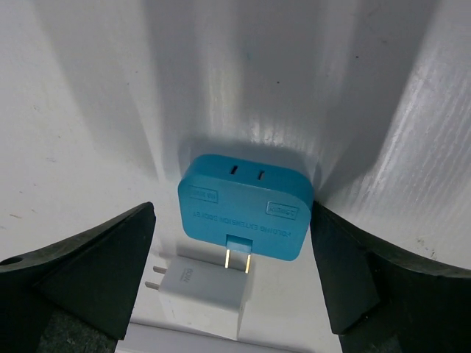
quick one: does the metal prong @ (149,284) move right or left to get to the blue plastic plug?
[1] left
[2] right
[2] right
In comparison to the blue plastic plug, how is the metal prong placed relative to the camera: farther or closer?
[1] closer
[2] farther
[2] farther
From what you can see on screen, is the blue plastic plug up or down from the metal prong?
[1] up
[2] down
[1] up
